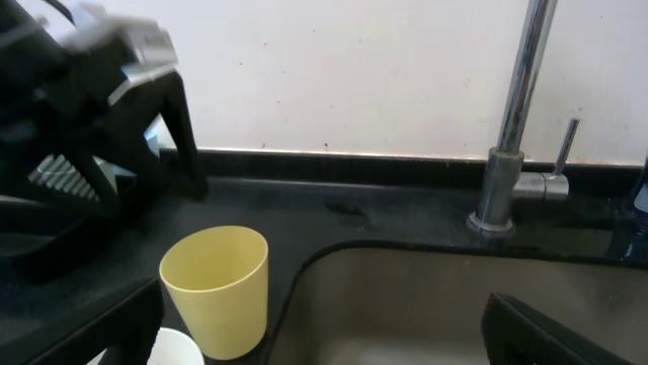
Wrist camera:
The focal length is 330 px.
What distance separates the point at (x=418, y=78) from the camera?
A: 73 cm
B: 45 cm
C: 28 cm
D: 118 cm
B: 45 cm
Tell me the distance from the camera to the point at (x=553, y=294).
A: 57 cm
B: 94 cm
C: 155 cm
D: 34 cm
D: 34 cm
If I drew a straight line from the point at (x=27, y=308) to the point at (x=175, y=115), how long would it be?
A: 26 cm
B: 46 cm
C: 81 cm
A: 26 cm
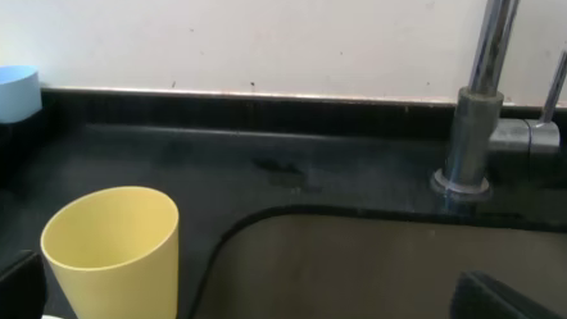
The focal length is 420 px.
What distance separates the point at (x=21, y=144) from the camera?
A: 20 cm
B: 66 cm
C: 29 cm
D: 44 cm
D: 44 cm
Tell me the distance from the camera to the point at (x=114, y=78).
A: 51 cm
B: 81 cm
A: 51 cm
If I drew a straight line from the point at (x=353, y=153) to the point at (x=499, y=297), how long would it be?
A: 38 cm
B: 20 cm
A: 38 cm
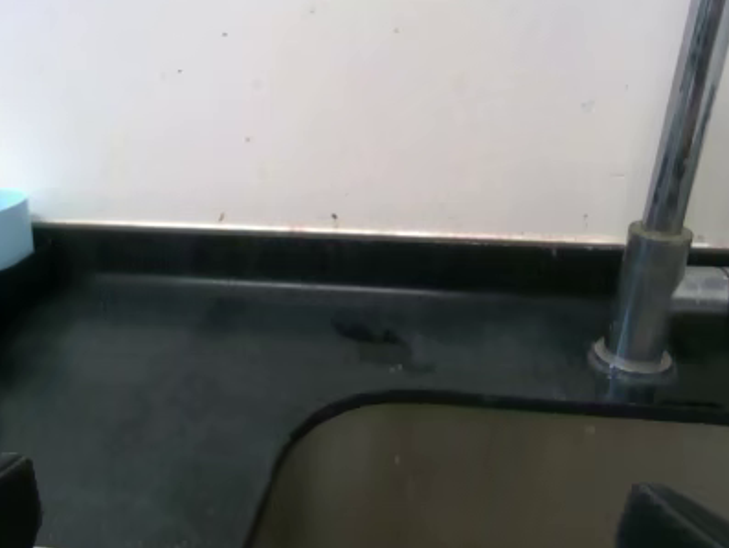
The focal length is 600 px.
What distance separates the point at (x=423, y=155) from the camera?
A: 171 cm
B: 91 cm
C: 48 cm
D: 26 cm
C: 48 cm
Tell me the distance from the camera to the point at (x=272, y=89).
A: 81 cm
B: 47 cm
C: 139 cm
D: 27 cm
B: 47 cm
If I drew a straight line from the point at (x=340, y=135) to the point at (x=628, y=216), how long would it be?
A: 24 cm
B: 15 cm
A: 24 cm
